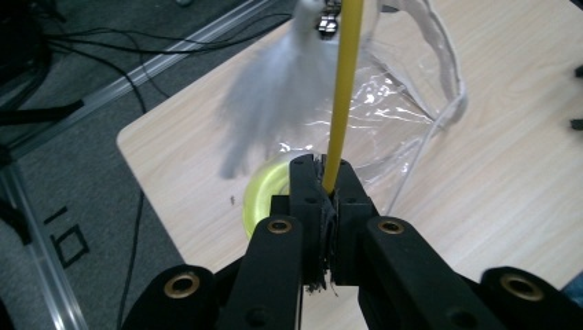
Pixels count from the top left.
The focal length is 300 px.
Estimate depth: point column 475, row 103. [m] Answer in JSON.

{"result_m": 0.493}

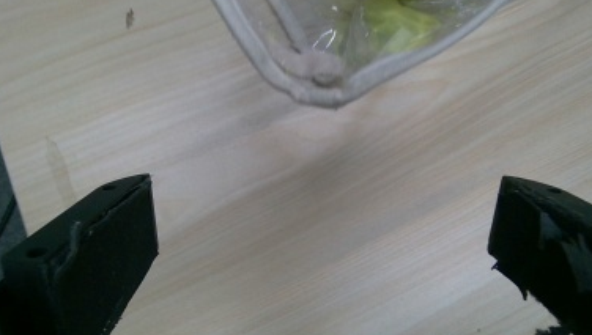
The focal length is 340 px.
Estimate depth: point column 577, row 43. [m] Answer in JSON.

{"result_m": 0.262}

